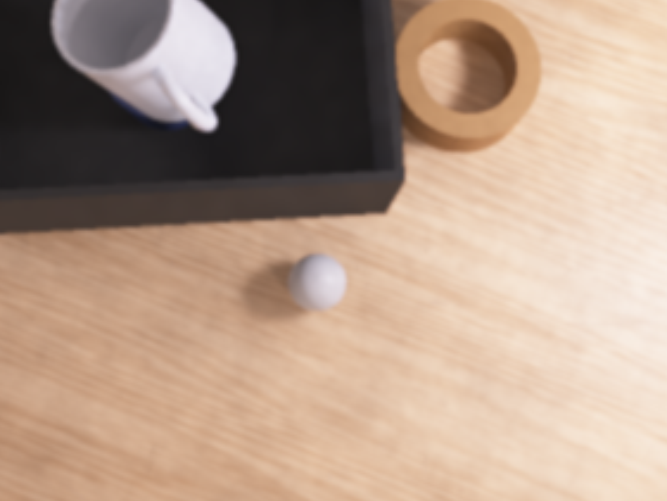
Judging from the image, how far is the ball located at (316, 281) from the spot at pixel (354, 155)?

~11.6 cm

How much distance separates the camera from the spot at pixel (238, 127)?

~96.6 cm

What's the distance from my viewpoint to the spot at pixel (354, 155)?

~96.9 cm

